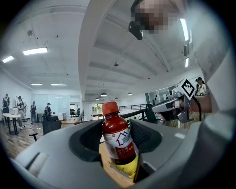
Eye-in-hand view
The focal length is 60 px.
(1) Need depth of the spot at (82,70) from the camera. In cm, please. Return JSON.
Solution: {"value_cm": 128.2}
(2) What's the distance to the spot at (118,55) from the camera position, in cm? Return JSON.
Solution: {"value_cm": 238.7}
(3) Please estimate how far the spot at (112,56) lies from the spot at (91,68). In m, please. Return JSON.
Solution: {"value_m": 1.637}
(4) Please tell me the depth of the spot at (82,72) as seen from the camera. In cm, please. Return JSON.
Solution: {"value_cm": 137.0}
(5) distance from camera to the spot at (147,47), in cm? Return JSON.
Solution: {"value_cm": 186.0}
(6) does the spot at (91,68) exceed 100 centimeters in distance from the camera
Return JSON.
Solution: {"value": true}
